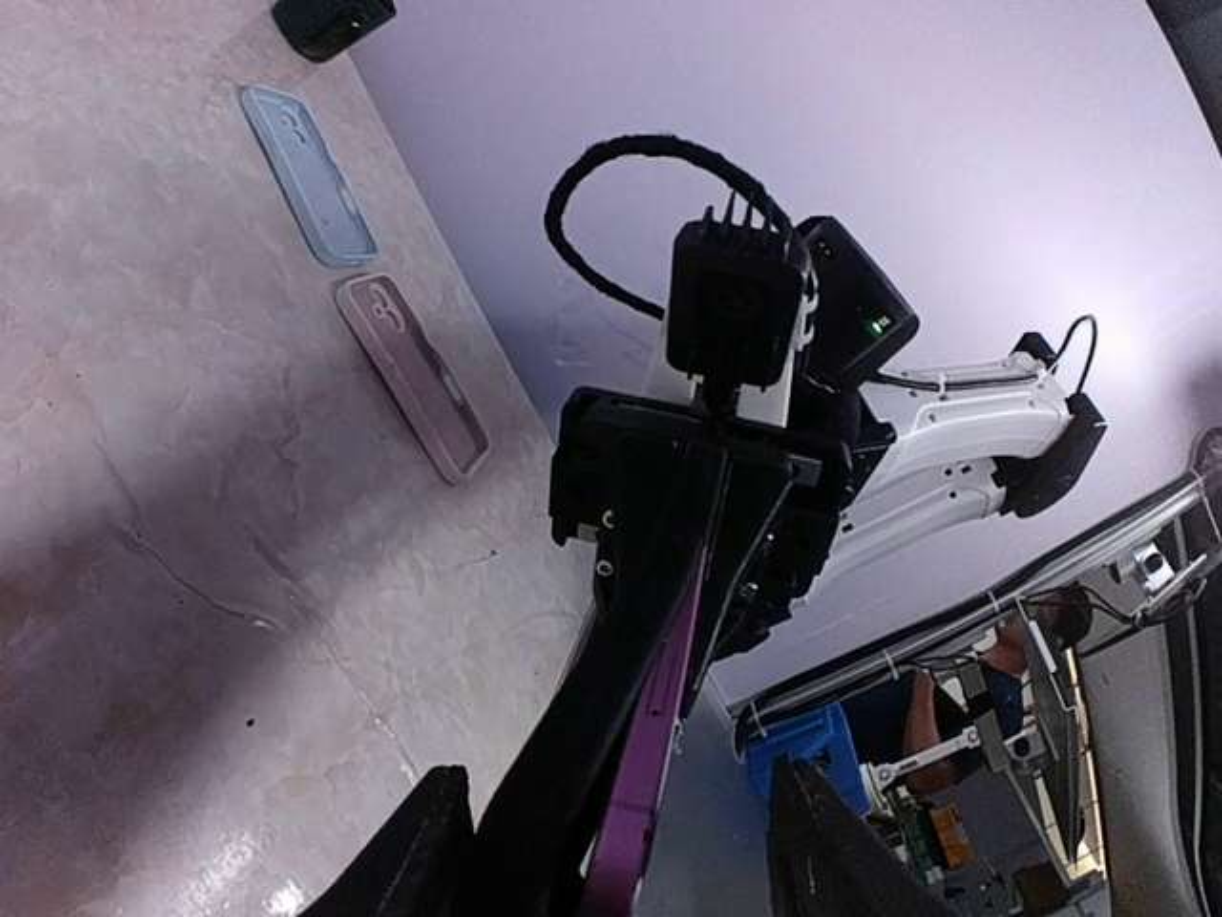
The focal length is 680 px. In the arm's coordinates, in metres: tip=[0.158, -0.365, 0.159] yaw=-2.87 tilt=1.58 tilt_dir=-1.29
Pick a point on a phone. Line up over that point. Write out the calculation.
Phone: pixel (650, 726)
Where the gripper would land: (621, 793)
Gap right in the picture ~ -0.004 m
Gap up in the picture ~ 0.007 m
Picture right, in the arm's axes = (cos(yaw), sin(yaw)) = (cos(-2.87), sin(-2.87)) = (-0.963, -0.268)
Picture up, in the arm's axes = (-sin(yaw), cos(yaw)) = (0.268, -0.963)
Move = gap right * picture right + gap up * picture up = -0.004 * (-0.963, -0.268) + 0.007 * (0.268, -0.963) = (0.006, -0.006) m
Goal = tip + move = (0.158, -0.365) + (0.006, -0.006) = (0.164, -0.371) m
Length of the move = sqrt(0.006**2 + (-0.006)**2) = 0.008 m
Lined up to begin with (within 0.02 m)? 0.008 < 0.02, so yes
